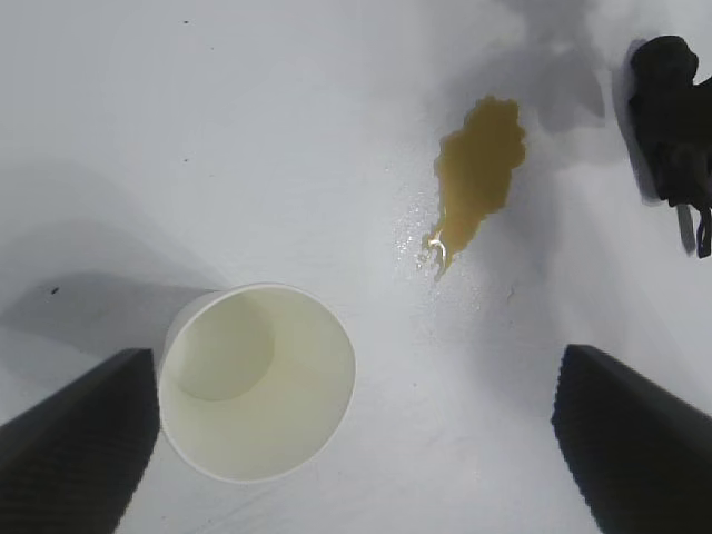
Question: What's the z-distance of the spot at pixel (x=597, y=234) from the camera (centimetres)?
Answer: 37.4cm.

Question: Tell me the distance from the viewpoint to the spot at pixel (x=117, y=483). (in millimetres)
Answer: 105mm.

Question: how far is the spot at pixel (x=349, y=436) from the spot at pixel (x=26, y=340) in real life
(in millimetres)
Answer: 159mm.

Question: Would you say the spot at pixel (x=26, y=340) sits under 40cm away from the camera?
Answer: Yes.

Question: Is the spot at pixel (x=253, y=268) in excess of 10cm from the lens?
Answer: Yes.

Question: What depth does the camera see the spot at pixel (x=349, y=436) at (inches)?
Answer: 11.9in.

